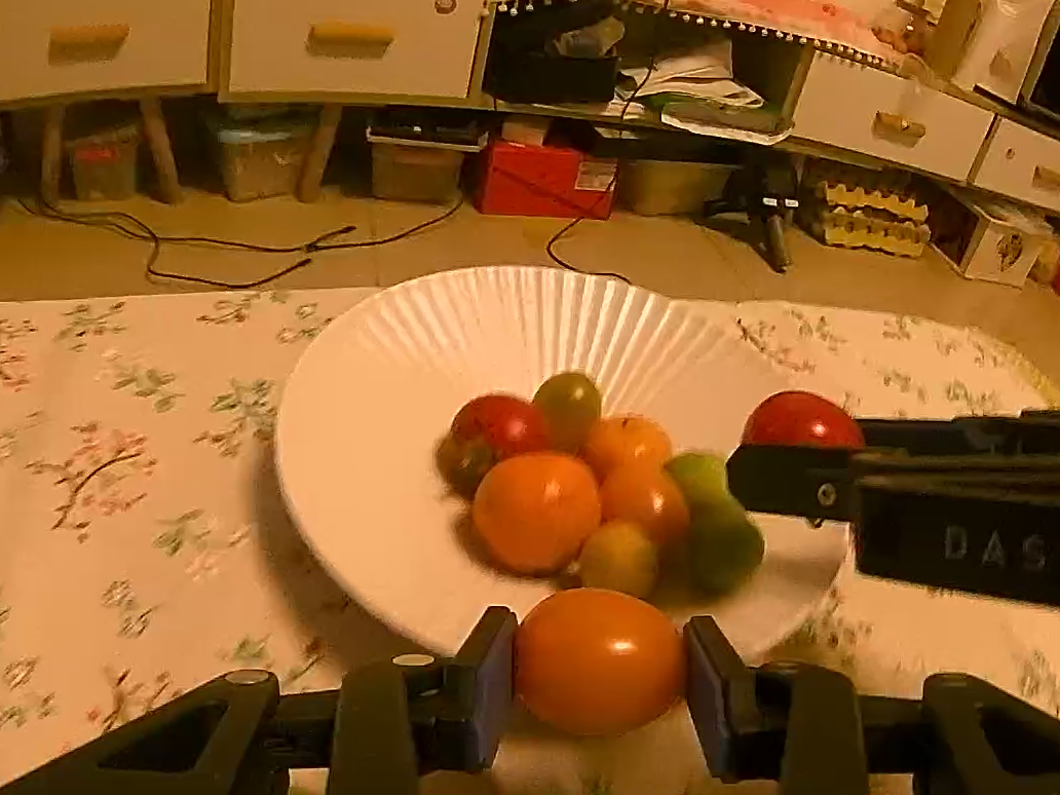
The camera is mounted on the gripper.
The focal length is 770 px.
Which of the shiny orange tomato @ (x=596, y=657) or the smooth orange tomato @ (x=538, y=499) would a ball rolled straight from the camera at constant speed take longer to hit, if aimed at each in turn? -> the smooth orange tomato
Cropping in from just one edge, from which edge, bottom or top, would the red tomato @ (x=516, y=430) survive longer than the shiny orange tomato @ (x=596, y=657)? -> bottom
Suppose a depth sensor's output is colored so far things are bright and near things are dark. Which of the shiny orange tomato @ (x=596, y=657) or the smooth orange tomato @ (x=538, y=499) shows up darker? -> the shiny orange tomato
